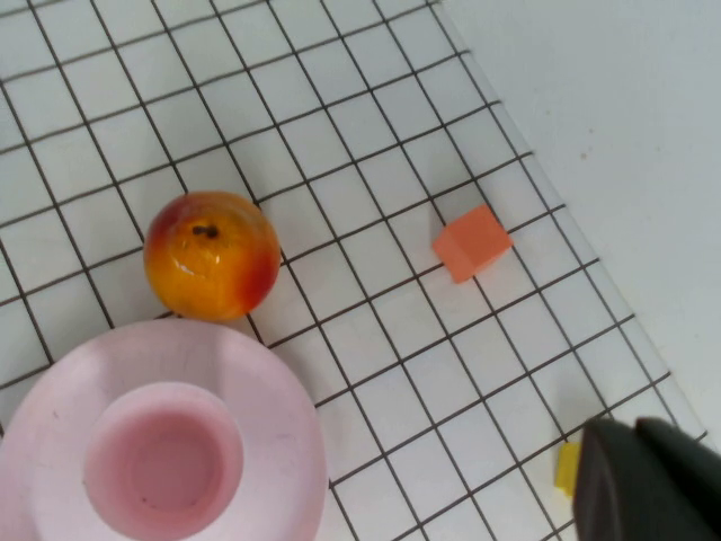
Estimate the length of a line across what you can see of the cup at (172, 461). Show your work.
Actual span: about 8.5 cm
Endpoints: (85, 461), (242, 461)
Apparent span = 242 - 85 = 157 px
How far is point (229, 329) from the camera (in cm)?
45.0
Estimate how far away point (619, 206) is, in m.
0.472
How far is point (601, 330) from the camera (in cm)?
52.2
